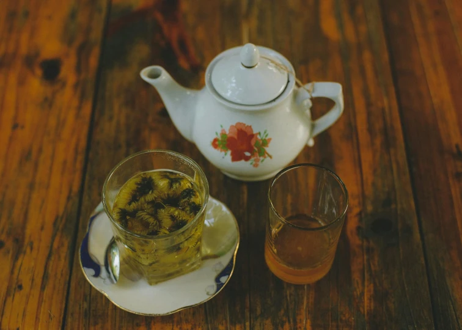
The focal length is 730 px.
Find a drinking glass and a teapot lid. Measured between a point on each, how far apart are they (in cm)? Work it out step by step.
Drinking glass: at (162, 246), depth ~ 59.4 cm
Teapot lid: at (249, 77), depth ~ 63.7 cm
Difference in the image plane ~ 16.0 cm
Depth difference = 63.7 - 59.4 = 4.3 cm
Total distance = sqrt(difference in the image plane**2 + depth difference**2) = sqrt(16.0**2 + 4.3**2) = 16.6 cm
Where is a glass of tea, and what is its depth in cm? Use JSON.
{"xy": [157, 213], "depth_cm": 60.7}
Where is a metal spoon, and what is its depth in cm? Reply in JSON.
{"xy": [112, 261], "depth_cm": 65.4}
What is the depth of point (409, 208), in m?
0.703
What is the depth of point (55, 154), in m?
0.738
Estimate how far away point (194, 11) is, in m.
0.863
